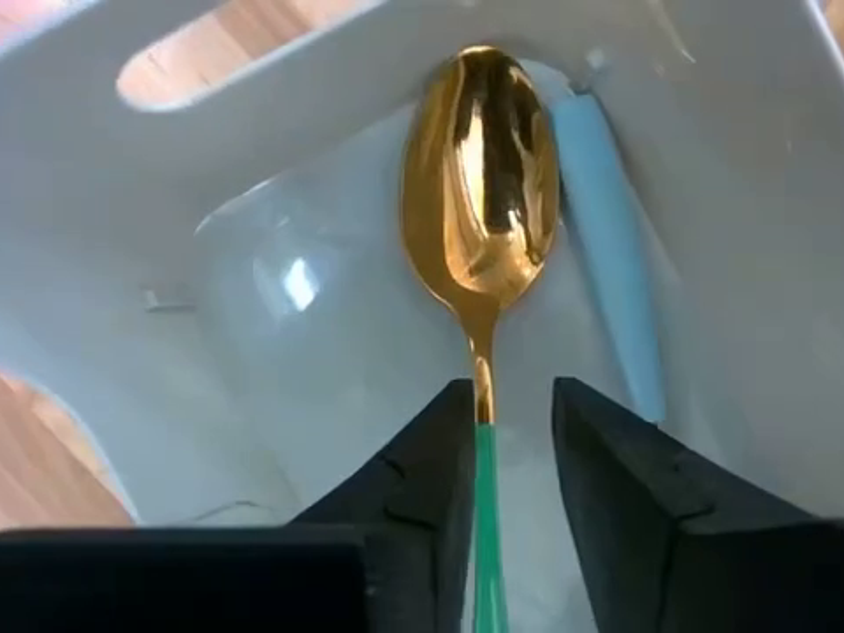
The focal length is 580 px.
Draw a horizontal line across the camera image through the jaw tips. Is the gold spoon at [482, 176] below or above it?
Above

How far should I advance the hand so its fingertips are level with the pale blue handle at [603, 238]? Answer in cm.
5.6 centimeters

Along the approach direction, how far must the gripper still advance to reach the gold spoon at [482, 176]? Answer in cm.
4.6 centimeters

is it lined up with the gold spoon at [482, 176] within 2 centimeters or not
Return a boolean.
False

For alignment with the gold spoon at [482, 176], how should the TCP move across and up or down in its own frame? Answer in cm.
Left by 0.8 centimeters and up by 3.8 centimeters

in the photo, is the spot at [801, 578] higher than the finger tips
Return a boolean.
False

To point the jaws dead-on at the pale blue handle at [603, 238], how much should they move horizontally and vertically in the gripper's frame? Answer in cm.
Right by 2.5 centimeters and up by 2.1 centimeters

